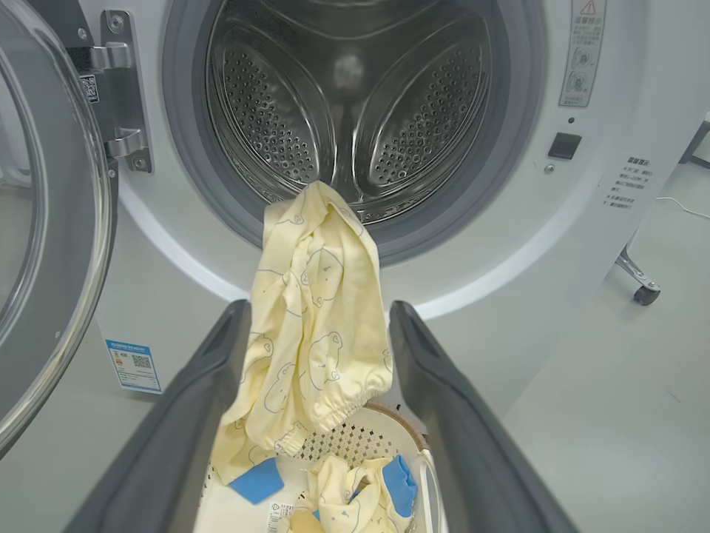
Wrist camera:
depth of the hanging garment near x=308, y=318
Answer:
41.6 centimetres
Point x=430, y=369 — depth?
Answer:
8.2 centimetres
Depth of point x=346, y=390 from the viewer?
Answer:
43.2 centimetres
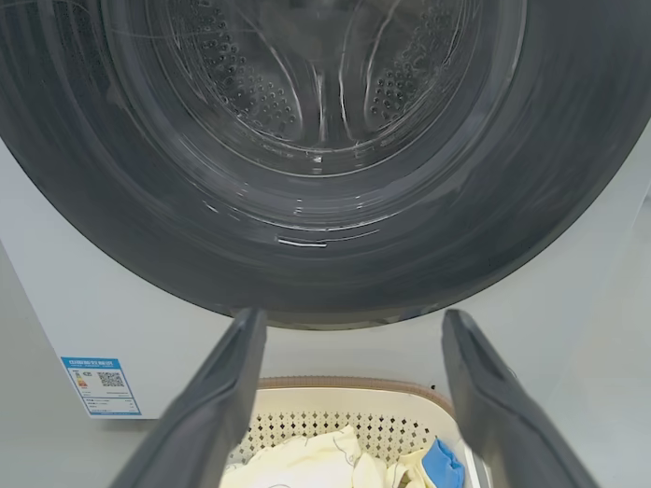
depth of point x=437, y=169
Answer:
39.2 centimetres
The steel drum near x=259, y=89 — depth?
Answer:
40.0 centimetres
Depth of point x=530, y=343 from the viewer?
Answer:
48.9 centimetres
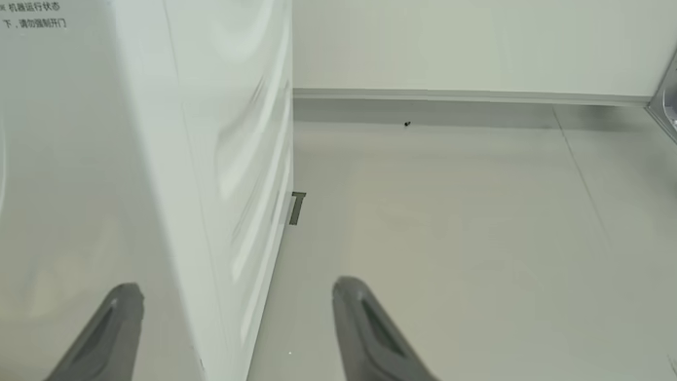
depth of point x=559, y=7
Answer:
81.9 centimetres
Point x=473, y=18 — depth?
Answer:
82.9 centimetres
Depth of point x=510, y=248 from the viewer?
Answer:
71.1 centimetres
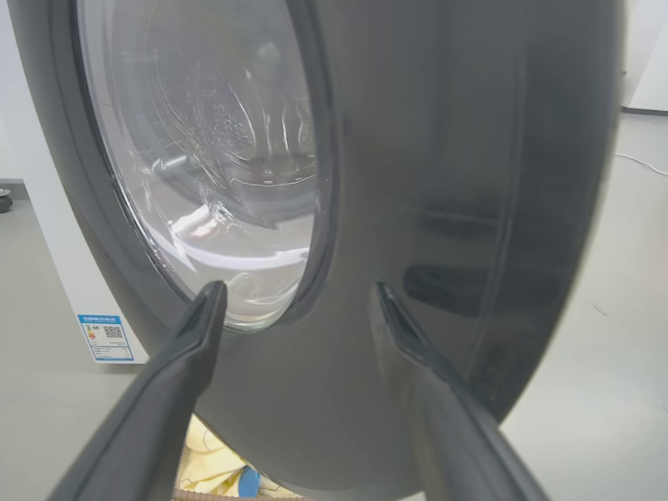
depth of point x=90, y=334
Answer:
54.8 centimetres
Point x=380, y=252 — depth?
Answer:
11.4 centimetres
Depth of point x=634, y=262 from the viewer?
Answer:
107.3 centimetres
